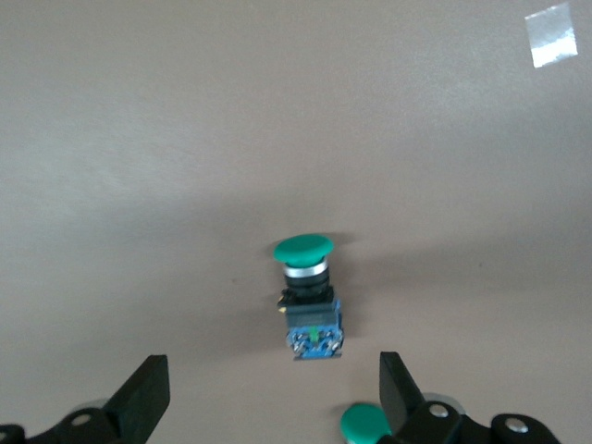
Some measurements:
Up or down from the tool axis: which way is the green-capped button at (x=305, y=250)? Up.
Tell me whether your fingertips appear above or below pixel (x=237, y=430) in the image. Above.
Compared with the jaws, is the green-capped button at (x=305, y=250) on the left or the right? Right.
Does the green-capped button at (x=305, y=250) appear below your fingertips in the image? No.
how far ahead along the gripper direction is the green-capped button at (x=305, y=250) Approx. 65 mm.
